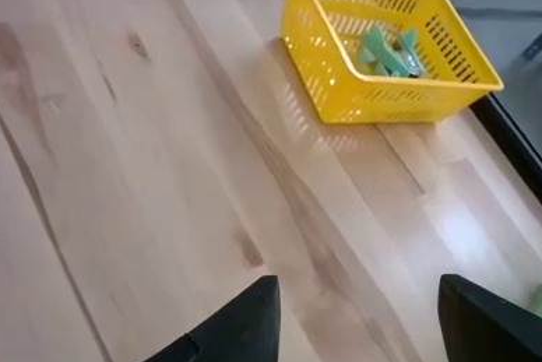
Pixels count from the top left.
### The yellow basket located at (340, 3): how do the jaws need to move on all three axes to get there?
A. 0.1cm to the left, 9.1cm down, 28.7cm forward
B. 0.1cm to the left, 9.1cm up, 28.7cm forward
B

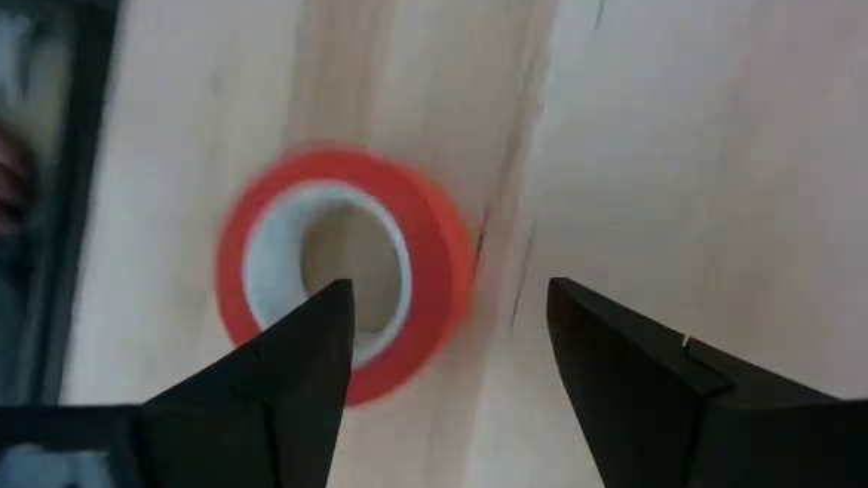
### The red tape roll located at (321, 180): how do the jaws need to move on all three axes to get there?
A. 3.4cm to the right, 2.3cm down, 2.2cm forward
B. 3.4cm to the right, 2.3cm up, 2.2cm forward
C. 3.4cm to the left, 2.3cm up, 2.2cm forward
D. 3.4cm to the left, 2.3cm down, 2.2cm forward
C

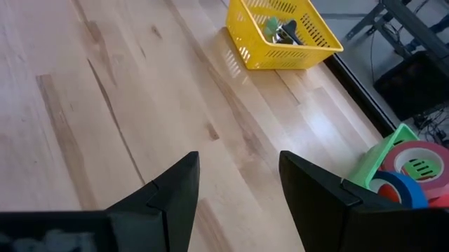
### The yellow basket located at (265, 55): how do the jaws need to move on all three axes to get there?
A. 4.2cm to the left, 3.7cm down, 19.8cm forward
B. 4.2cm to the right, 3.7cm up, 19.8cm forward
C. 4.2cm to the right, 3.7cm down, 19.8cm forward
D. 4.2cm to the left, 3.7cm up, 19.8cm forward
B

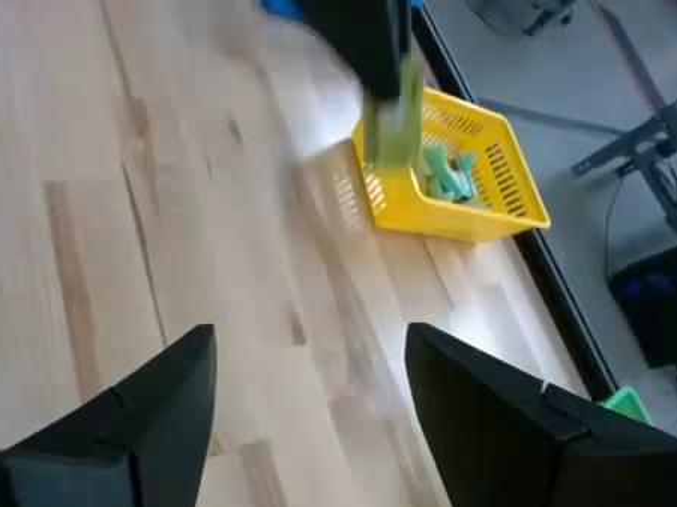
### The yellow basket located at (470, 129): how do the jaws need to move on all three axes to get there?
A. 16.1cm to the left, 1.9cm up, 35.0cm forward
B. 16.1cm to the right, 1.9cm up, 35.0cm forward
B

